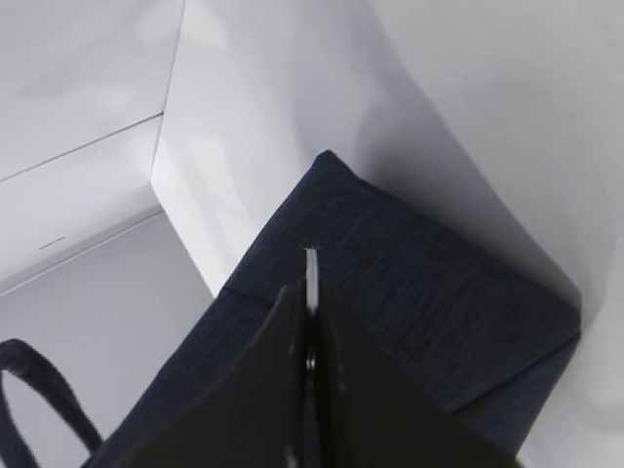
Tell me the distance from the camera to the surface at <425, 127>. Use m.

0.222 m

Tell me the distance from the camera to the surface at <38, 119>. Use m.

0.433 m

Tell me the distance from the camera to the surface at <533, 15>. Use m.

0.157 m

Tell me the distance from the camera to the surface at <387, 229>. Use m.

0.204 m

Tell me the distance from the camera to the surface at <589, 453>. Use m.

0.241 m

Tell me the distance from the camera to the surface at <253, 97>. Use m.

0.356 m

